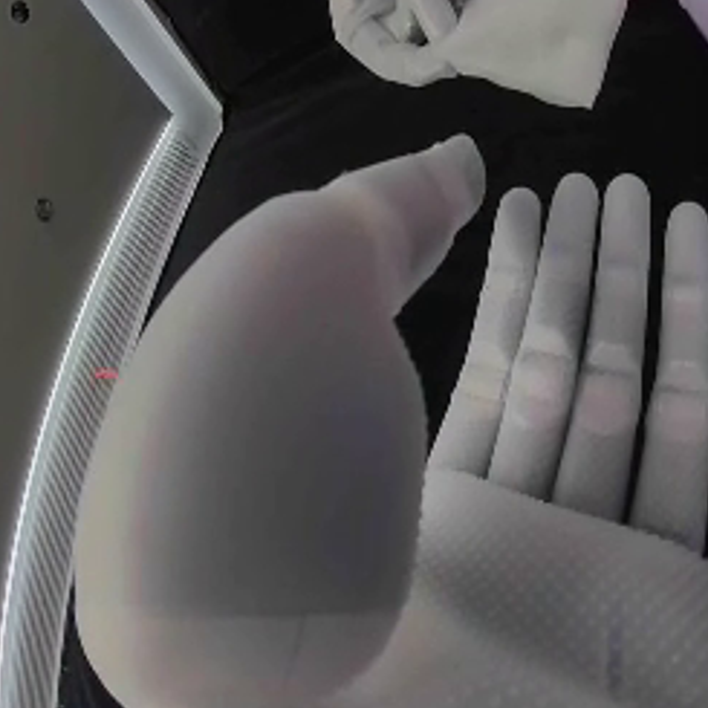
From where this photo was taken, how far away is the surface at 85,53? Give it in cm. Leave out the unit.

101.3

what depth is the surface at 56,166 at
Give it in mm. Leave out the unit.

978

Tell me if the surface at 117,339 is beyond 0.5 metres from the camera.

yes

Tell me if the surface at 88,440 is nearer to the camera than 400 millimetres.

no

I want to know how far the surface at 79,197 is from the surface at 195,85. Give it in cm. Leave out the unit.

66.4

